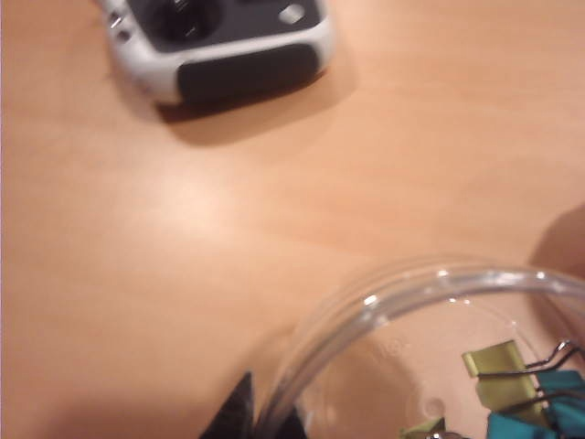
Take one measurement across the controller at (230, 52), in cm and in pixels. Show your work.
Real span ≈ 14.6 cm
Edges: (112, 52), (332, 52)
Span in pixels = 332 - 112 = 220 px
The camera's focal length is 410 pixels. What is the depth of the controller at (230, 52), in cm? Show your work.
Distance from the camera = focal length · real span / span in pixels = 410 · 14.6 / 220 = 27.2 cm
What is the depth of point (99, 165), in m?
0.30
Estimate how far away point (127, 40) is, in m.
0.27
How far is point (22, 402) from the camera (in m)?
0.23
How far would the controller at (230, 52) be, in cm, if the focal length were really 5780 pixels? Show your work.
Distance from the camera = focal length · real span / span in pixels = 5780 · 14.6 / 220 = 383.6 cm
